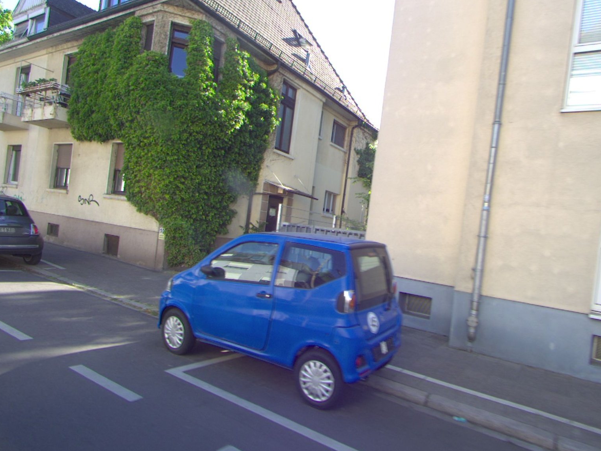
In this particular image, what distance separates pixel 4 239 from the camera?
870 centimetres

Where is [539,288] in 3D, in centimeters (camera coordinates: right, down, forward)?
(344, 87, 533)

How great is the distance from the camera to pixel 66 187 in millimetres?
14344

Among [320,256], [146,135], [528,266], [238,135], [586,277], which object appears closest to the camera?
[320,256]

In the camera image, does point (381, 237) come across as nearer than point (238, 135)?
Yes

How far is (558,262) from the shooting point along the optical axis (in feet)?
17.1

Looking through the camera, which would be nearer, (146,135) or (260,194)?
(146,135)

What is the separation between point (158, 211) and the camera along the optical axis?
35.2ft

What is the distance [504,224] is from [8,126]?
17352mm

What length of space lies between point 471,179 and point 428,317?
8.44 feet

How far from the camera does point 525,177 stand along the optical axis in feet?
18.2

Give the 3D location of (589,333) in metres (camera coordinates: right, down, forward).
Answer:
(3.91, 1.41, 4.93)

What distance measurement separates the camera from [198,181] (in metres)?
11.3

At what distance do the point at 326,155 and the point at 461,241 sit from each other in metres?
11.5

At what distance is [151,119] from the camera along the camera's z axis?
10265 millimetres

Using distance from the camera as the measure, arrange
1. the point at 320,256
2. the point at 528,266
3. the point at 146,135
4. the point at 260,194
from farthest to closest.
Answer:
the point at 260,194
the point at 146,135
the point at 528,266
the point at 320,256

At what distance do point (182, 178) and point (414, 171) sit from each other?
649 centimetres

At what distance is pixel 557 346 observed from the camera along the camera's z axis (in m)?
5.13

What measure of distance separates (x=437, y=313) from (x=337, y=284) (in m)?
3.98

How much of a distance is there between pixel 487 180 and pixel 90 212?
38.9 ft

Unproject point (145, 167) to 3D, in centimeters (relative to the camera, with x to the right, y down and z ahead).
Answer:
(-412, -150, 1091)

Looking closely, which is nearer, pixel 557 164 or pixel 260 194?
pixel 557 164

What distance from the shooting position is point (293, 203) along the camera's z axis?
1487 cm
